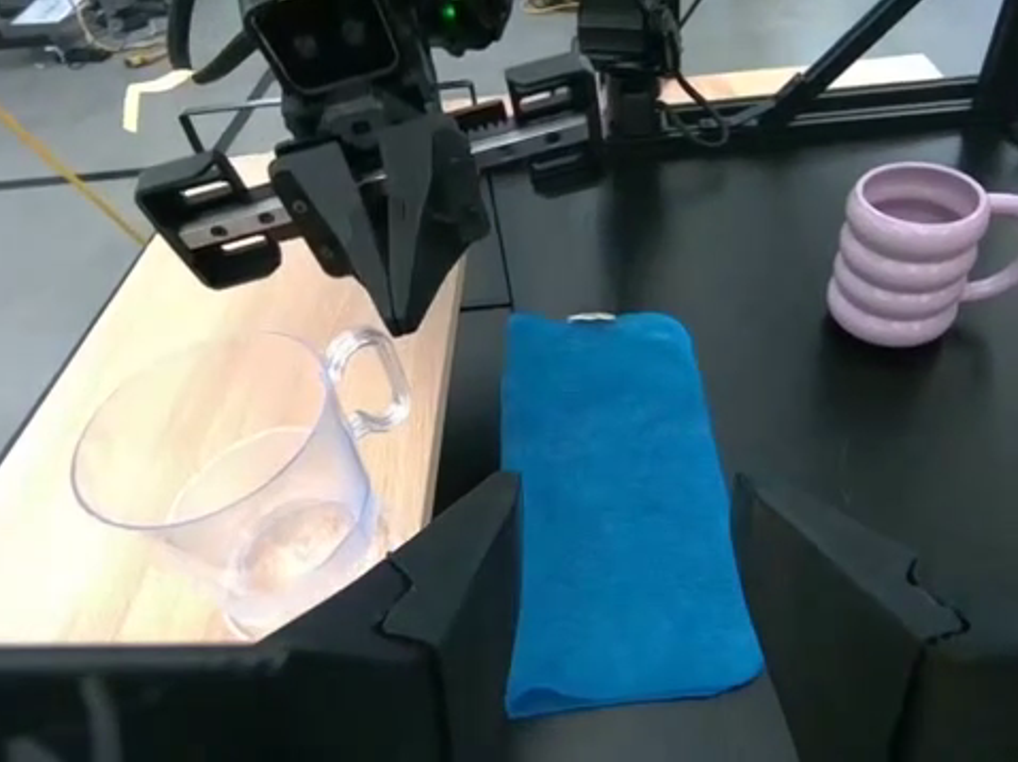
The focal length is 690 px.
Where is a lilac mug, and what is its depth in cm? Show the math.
Position in the image: (887, 279)
Edges: (907, 345), (963, 176)
Size in pixels = sqrt((963 - 907)^2 + (345 - 176)^2) = 178 px
Physical size ≈ 11.7 cm
Distance from the camera = focal length * physical size / size in pixels = 690 * 11.7 / 178 = 45.4 cm
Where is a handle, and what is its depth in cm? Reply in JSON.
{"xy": [1014, 207], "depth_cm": 44.6}
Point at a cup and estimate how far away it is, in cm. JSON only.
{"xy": [162, 484], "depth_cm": 20.4}
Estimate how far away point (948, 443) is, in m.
0.437
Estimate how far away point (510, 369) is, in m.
0.509
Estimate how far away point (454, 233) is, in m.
0.281
